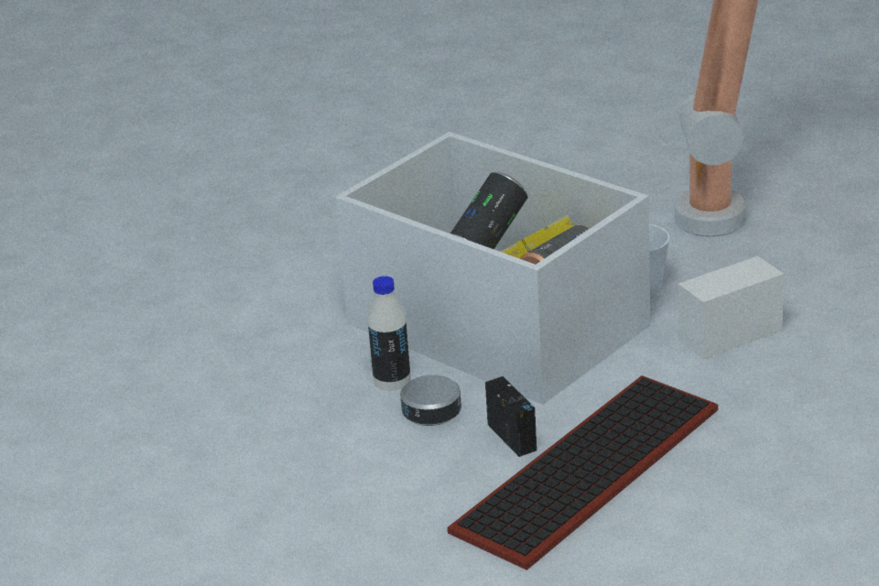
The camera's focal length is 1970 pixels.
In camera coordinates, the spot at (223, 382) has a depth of 290 cm.
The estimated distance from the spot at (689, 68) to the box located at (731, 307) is 100 cm.
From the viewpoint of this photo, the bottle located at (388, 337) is 281 cm away.
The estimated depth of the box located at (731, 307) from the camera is 285 cm.
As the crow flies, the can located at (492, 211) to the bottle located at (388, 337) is 24 cm.
